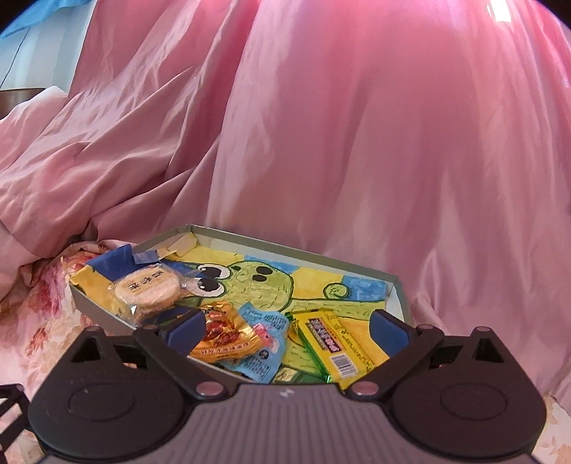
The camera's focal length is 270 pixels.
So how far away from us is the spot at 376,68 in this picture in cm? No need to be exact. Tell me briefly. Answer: Depth: 33 centimeters.
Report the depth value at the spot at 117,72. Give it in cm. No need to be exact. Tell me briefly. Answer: Close to 48 centimeters.
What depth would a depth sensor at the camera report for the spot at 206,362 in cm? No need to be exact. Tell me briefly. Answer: 19 centimeters, roughly.
